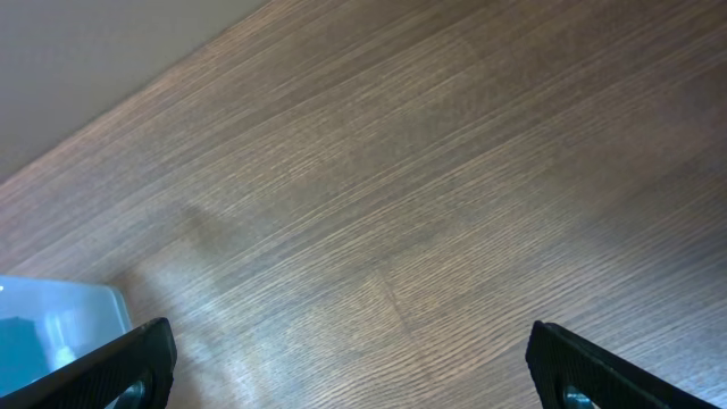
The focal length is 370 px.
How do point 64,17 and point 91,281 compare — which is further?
point 91,281

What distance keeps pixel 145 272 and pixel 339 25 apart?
30.0 cm

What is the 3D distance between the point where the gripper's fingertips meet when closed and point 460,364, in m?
0.221

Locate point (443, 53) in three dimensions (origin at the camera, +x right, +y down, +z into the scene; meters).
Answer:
(0.076, -0.136, 0.334)

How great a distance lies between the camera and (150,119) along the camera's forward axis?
0.377 meters

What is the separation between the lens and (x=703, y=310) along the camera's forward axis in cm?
26.1

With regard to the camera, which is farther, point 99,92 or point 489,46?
point 99,92

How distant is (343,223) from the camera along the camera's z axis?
0.320 meters

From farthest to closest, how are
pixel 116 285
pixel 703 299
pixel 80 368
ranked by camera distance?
pixel 116 285 > pixel 703 299 > pixel 80 368

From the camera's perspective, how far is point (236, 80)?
0.368 meters

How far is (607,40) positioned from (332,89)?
0.792ft

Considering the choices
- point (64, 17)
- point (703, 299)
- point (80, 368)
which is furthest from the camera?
point (64, 17)

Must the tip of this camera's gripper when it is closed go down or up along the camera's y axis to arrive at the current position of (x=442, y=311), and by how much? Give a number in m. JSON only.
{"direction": "down", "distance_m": 0.051}

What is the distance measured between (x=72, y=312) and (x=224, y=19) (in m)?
0.302

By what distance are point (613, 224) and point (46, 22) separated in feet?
1.538

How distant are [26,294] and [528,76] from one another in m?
0.459

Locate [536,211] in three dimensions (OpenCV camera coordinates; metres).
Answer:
(0.141, 0.007, 0.294)

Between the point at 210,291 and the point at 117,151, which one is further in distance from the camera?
the point at 117,151

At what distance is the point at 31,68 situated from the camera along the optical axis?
31.1cm

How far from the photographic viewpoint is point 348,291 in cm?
30.8

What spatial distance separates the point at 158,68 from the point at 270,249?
22.8 cm

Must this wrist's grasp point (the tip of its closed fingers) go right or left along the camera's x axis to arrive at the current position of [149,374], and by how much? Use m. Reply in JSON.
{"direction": "left", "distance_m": 0.047}

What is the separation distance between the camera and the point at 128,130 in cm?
37.9

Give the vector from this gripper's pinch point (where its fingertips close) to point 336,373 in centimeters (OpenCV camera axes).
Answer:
(-1.9, 10.3, 20.2)

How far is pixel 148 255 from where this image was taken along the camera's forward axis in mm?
348

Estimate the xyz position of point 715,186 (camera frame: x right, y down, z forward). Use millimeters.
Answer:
(267, -12, 275)

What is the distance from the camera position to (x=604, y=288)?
0.275 metres
